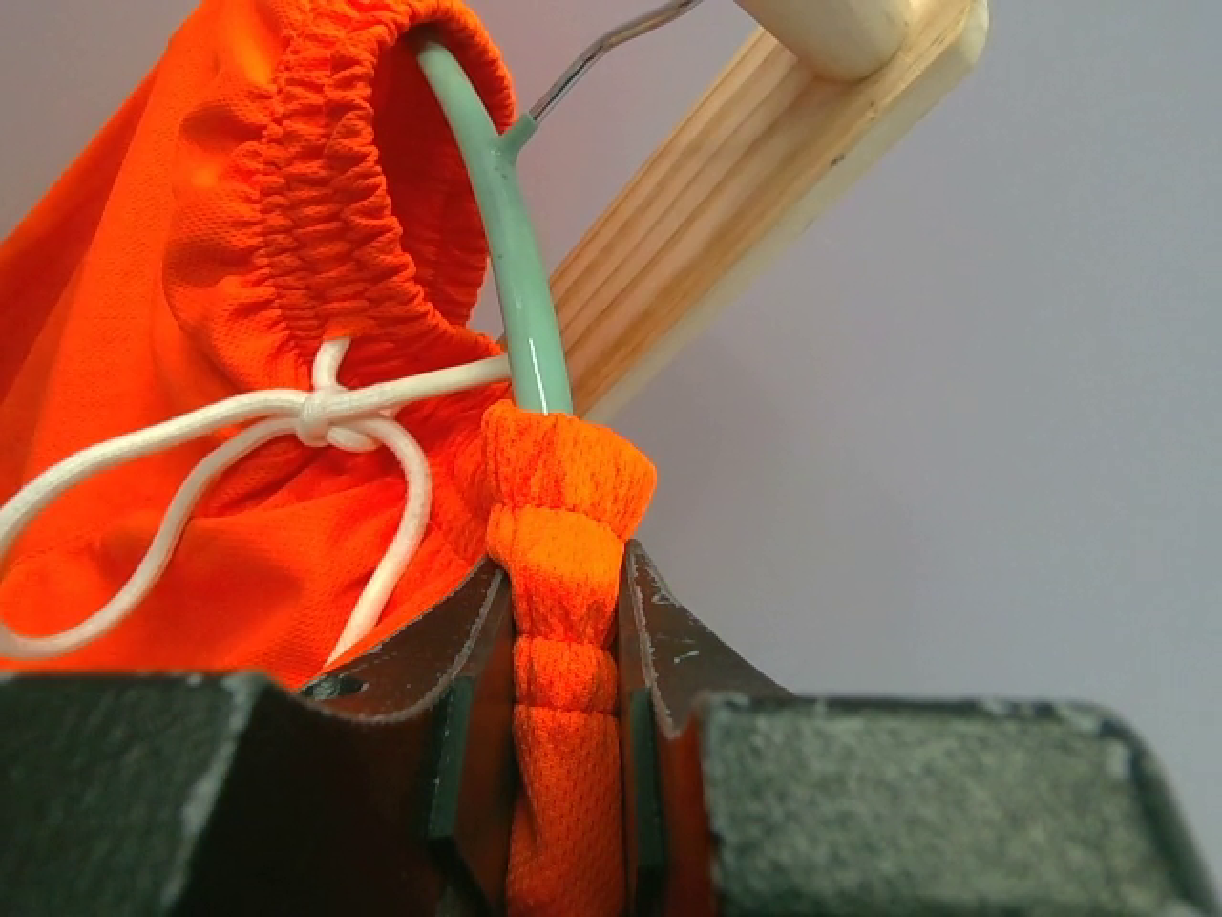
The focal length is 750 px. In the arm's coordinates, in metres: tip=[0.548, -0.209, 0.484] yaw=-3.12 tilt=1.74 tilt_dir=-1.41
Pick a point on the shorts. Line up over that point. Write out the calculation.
Shorts: pixel (564, 516)
Going straight down, the gripper lands at: (578, 552)
Offset right in the image ≈ -0.014 m
Offset up in the image ≈ -0.012 m (measured in the arm's xy plane; from this camera angle, the point appears above the landing spot)
Image right, in the arm's axes = (cos(yaw), sin(yaw)) = (cos(-3.12), sin(-3.12)) = (-1.000, -0.022)
Image up, in the arm's axes = (-sin(yaw), cos(yaw)) = (0.022, -1.000)
Move = offset right × image right + offset up × image up = -0.014 × (-1.000, -0.022) + (-0.012) × (0.022, -1.000) = (0.014, 0.012) m
Target = tip + move = (0.548, -0.209) + (0.014, 0.012) = (0.562, -0.197) m
Length of the move = √(0.014² + 0.012²) = 0.018 m
Lined up before the move (within 0.02 m)? 0.018 < 0.02, so yes
